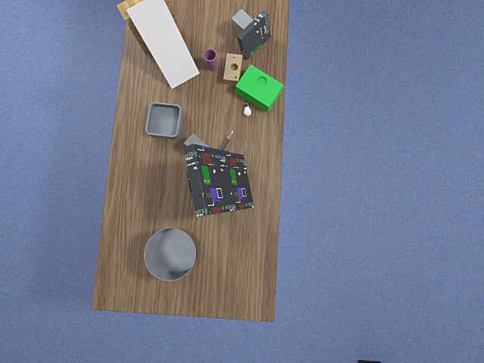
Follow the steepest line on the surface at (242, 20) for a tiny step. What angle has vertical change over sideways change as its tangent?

Approximately 0 deg.

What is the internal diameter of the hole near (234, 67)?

Approximately 2.4 cm.

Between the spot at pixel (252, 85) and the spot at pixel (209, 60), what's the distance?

Approximately 17.4 cm.

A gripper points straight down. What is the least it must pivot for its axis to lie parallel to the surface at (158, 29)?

Approximately 41 deg.

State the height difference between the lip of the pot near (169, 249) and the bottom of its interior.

Approximately 9.5 cm.

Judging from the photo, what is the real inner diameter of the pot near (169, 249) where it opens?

Approximately 13.3 cm.

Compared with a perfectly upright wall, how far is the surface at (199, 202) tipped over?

Approximately 63 deg.

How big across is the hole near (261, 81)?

Approximately 3.1 cm.

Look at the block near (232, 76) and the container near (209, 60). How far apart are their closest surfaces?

Approximately 2.6 cm.

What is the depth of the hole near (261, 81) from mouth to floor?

Approximately 0.7 cm.

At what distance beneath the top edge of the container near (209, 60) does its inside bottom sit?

Approximately 5.9 cm.

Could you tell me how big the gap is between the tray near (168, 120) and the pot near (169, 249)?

Approximately 27.0 cm.

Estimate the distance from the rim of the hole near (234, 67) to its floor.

Approximately 1.8 cm.

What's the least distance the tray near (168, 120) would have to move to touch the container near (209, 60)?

Approximately 15.3 cm.

